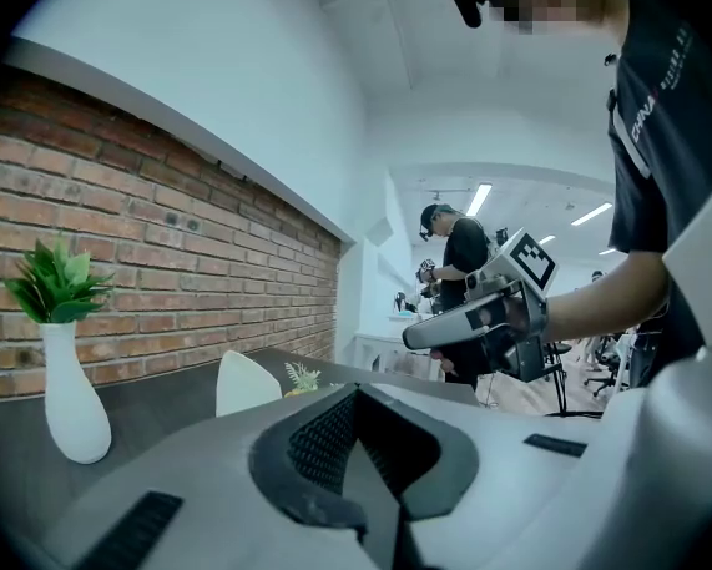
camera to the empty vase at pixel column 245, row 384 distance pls 0.14 metres
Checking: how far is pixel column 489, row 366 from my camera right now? 0.18 metres
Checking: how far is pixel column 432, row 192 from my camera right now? 3.25 metres
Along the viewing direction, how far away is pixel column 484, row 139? 1.20 metres
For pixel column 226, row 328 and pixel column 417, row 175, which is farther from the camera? Pixel column 417, row 175
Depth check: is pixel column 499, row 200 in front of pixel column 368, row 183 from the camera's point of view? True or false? False
